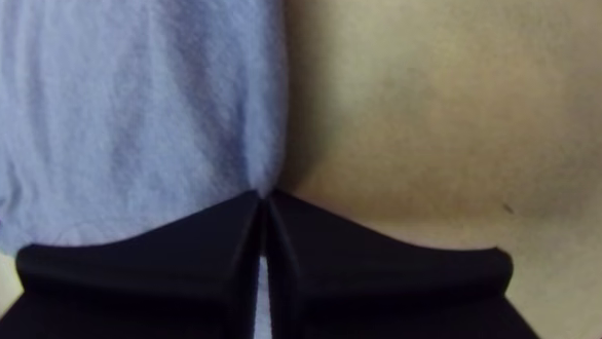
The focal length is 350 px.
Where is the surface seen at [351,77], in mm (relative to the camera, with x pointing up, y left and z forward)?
(26, -15, 98)

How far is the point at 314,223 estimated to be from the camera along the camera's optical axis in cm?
7.2

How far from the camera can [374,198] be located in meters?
0.105

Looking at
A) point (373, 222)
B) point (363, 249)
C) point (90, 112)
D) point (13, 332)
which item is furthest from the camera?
point (90, 112)

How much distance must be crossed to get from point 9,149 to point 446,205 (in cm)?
25.6

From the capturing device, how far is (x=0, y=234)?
22.9cm

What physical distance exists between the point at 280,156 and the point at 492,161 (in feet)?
0.208

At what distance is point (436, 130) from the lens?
9.4cm

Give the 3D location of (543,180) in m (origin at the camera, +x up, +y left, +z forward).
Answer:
(-0.007, -0.071, 0.085)

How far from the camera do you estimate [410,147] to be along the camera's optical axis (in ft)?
0.320

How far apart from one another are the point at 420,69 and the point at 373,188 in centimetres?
3.7

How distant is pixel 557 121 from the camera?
3.14 inches

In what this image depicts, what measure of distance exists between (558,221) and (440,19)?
0.232 ft

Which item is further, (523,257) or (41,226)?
(41,226)

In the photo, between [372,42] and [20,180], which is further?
[20,180]

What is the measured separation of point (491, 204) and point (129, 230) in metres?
0.141

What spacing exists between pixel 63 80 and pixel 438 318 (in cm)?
18.5

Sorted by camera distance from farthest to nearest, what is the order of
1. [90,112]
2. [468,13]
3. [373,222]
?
[90,112] → [373,222] → [468,13]

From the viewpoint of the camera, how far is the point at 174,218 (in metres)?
0.130

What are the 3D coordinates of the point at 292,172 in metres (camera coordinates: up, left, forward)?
(-0.001, 0.003, 0.111)

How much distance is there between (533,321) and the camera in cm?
9.5

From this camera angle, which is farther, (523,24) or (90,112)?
(90,112)

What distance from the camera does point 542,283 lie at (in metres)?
0.092
